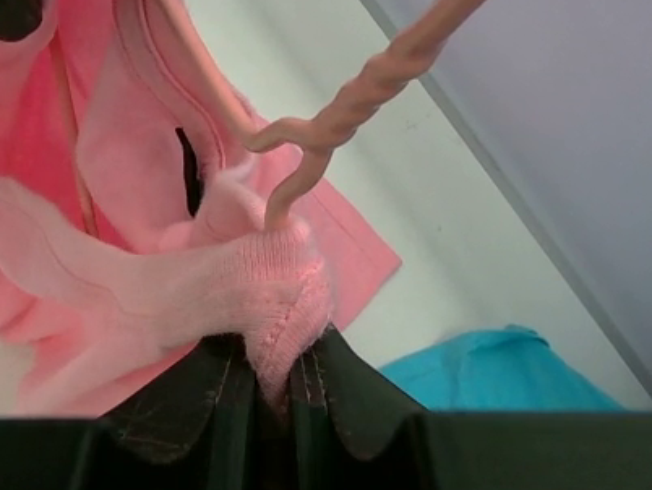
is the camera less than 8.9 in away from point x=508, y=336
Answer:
no
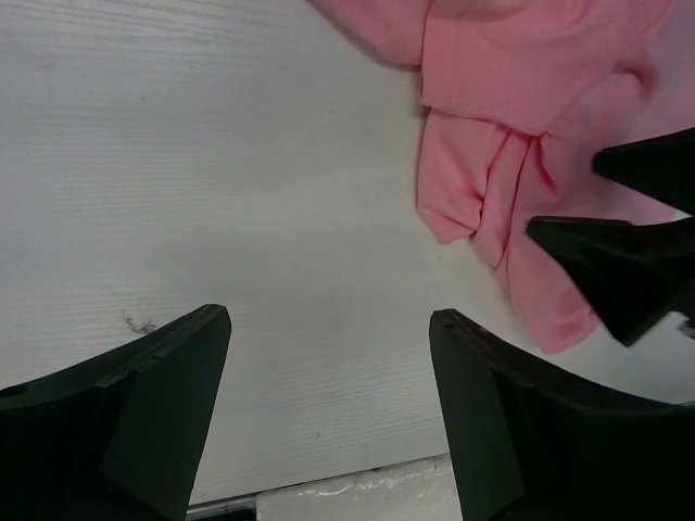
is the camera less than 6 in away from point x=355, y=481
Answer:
no
